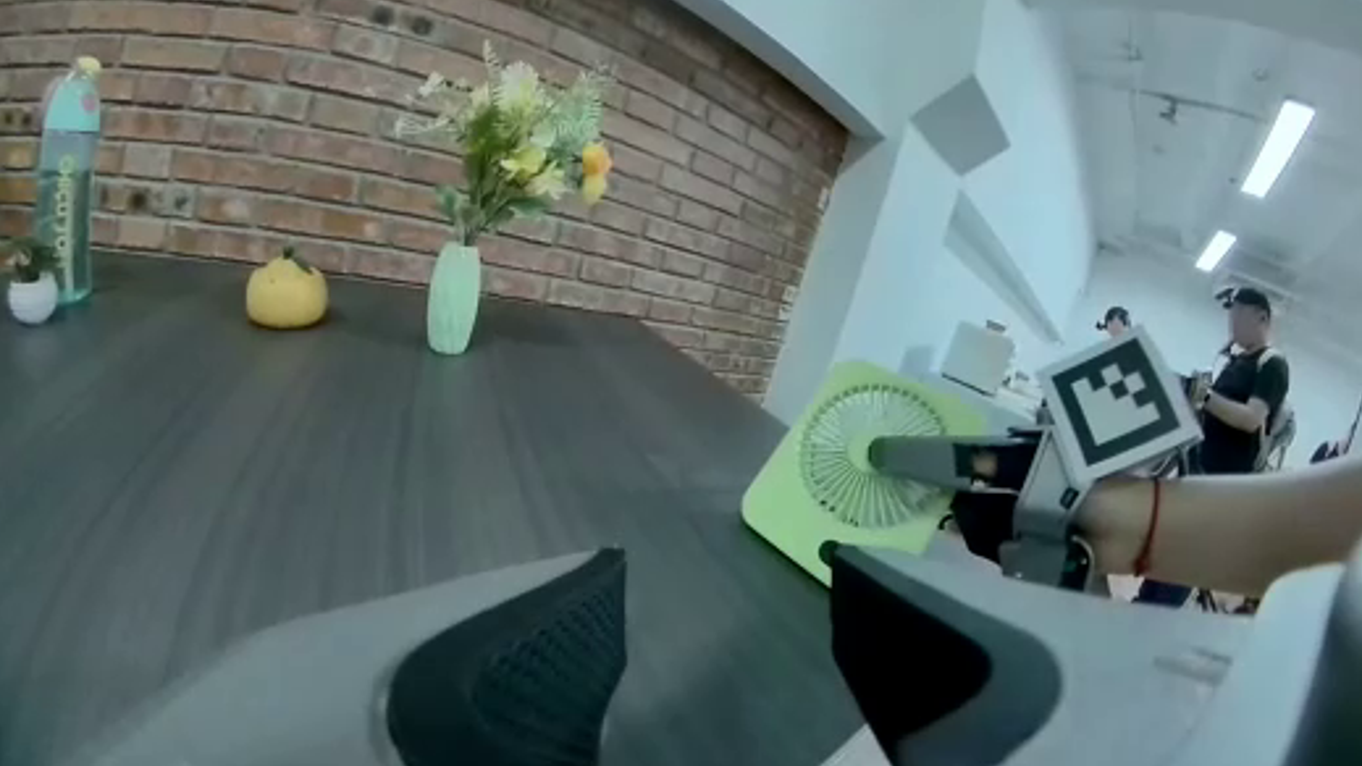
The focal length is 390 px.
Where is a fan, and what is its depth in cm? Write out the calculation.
Pixel: (817, 489)
Edge pixels: (796, 424), (939, 523)
Size in pixels = sqrt((939 - 796)**2 + (523 - 424)**2) = 174 px
Actual size ~ 12.9 cm
Distance = focal length * actual size / size in pixels = 390 * 12.9 / 174 = 28.9 cm
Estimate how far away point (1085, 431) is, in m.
0.159
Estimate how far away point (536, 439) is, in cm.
31.6
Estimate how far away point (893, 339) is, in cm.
127.5
